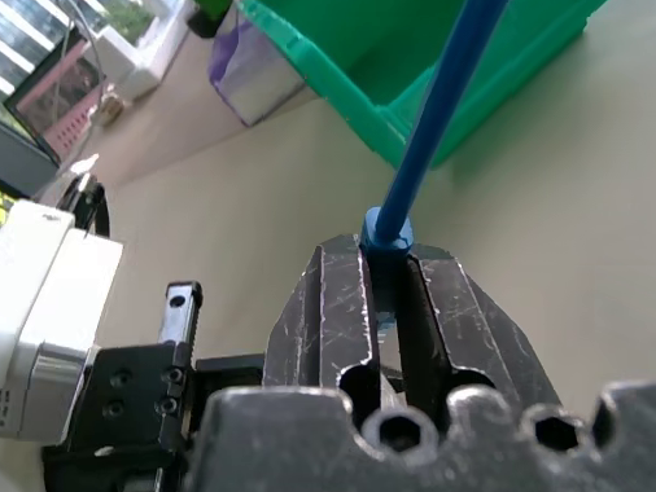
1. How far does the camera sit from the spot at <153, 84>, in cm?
65.4 cm.
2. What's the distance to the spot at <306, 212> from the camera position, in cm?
27.4 cm.
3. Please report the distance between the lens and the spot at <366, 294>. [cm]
7.4 cm.
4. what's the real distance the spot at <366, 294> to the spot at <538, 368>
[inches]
1.0 in.
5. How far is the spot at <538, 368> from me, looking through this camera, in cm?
6.6 cm.
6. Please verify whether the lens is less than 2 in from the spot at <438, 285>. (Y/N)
N.
